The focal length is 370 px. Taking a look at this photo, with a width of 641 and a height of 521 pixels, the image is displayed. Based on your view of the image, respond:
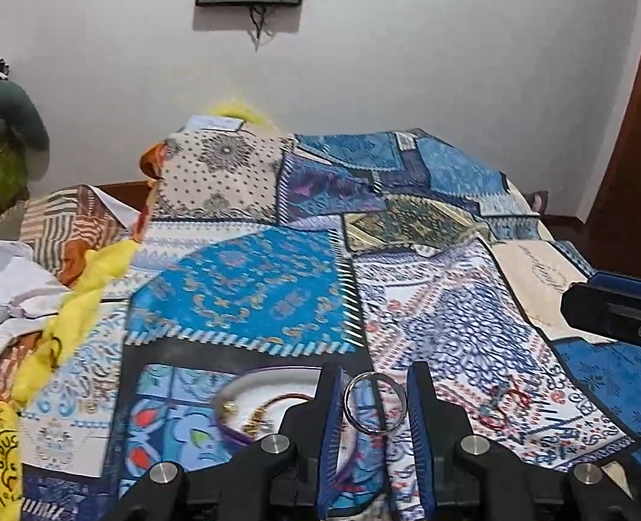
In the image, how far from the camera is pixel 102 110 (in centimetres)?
127.6

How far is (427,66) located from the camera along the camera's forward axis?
1410 mm

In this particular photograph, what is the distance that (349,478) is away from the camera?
217 millimetres

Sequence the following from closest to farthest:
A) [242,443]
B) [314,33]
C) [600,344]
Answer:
[242,443], [600,344], [314,33]

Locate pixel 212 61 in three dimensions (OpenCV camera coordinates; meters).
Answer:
(-0.449, -0.778, 1.279)

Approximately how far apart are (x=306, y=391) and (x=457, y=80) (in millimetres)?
1632

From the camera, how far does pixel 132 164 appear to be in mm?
1440

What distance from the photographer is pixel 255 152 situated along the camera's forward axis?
26.60 inches

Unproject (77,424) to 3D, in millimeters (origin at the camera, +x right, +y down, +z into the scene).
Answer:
(-221, 136, 251)

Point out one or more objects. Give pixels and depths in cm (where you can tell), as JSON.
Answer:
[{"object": "blue patchwork-print bedspread", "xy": [255, 290], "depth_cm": 37.2}, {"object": "plain silver metal ring", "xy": [376, 403]}, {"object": "red-and-gold beaded bracelet", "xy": [279, 405]}]

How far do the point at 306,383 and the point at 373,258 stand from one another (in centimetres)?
20.6

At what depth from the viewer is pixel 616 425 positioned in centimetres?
17.8

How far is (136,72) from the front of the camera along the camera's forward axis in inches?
48.33

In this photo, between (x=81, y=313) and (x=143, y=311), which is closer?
(x=143, y=311)

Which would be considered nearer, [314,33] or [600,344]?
[600,344]

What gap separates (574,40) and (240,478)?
2.187m

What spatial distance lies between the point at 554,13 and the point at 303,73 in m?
1.280

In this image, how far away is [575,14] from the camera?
49.28 inches
